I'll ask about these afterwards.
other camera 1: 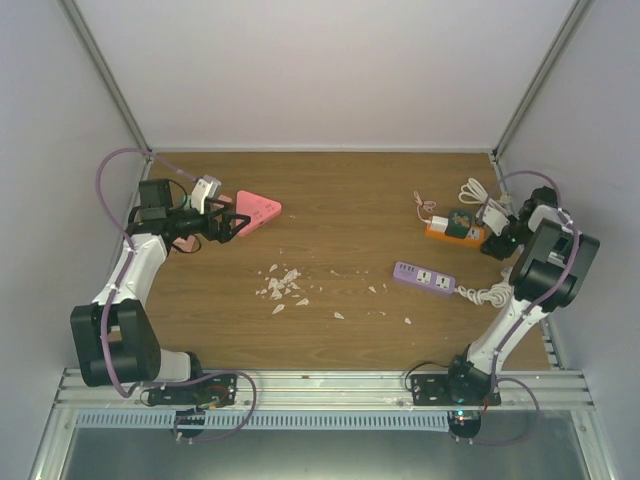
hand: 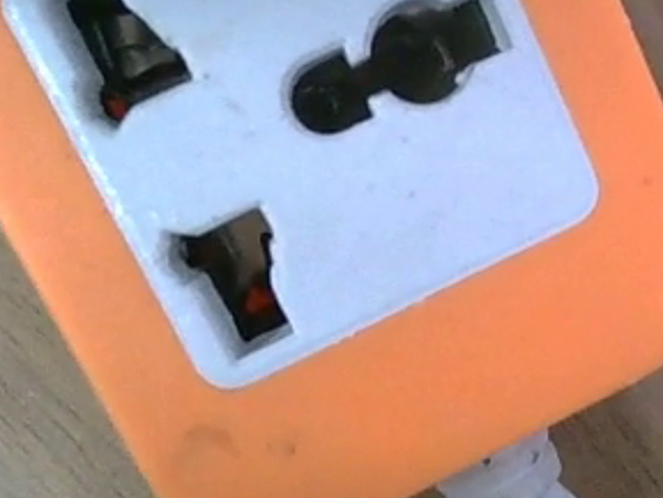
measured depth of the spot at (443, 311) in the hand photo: 6.5 cm
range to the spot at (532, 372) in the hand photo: 6.5 cm
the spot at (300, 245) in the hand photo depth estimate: 6.4 cm
